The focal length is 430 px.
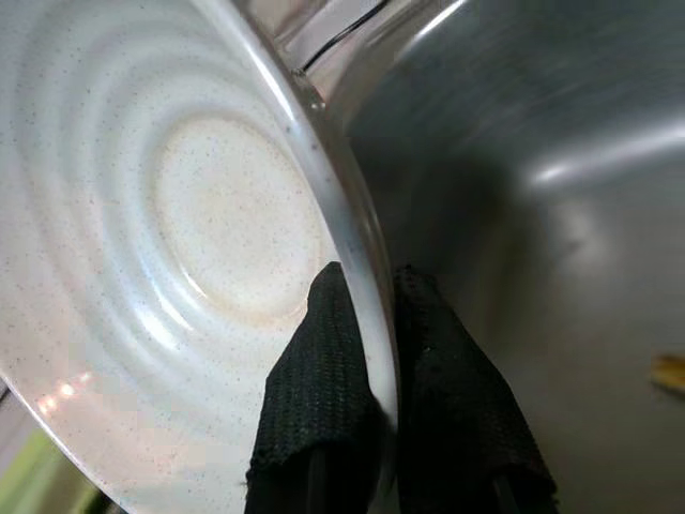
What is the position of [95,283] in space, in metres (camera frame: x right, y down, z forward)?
(-0.098, 0.013, 0.169)

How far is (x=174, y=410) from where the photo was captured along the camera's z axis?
165 mm

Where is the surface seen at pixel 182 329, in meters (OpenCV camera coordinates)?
(-0.063, 0.031, 0.168)

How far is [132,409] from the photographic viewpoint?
16.8 cm

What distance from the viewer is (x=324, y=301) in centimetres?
7.3

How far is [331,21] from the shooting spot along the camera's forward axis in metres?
0.428

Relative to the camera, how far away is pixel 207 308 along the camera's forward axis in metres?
0.163

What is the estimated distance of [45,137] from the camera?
14.2cm

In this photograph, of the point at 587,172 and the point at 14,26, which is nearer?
the point at 14,26

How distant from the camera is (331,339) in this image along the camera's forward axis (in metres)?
0.065

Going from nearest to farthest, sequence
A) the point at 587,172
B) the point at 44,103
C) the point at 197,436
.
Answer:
the point at 44,103 → the point at 197,436 → the point at 587,172

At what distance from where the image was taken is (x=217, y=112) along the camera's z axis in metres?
0.118

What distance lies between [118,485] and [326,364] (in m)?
0.141

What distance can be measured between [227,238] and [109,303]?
67 millimetres

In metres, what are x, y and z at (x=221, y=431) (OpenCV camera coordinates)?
(-0.044, 0.067, 0.157)

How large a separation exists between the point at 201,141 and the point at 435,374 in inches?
3.99

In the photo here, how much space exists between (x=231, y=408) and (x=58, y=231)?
93 mm

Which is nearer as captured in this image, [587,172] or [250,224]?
[250,224]

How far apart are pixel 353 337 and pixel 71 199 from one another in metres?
0.138

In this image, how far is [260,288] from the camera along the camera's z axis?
5.72 inches

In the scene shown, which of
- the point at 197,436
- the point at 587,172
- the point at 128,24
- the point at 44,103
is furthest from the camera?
the point at 587,172

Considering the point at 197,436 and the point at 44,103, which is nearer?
the point at 44,103
